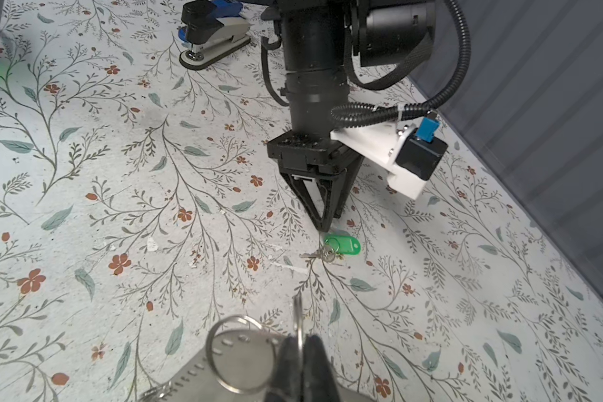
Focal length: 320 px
L/R of the green-tagged key seen at (343,243) w.r.t. gripper: Right
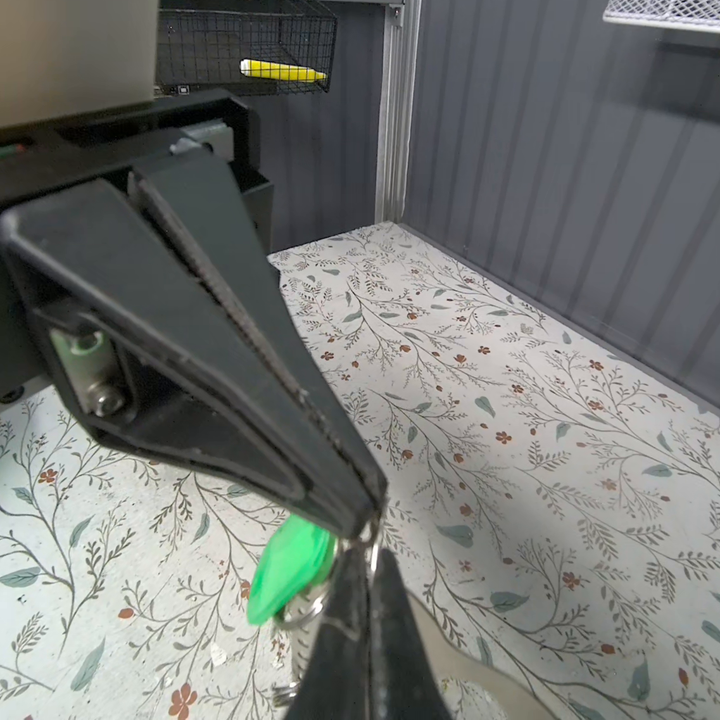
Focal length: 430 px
L/R of the green-tagged key seen at (313,547) w.r.t. gripper: Left
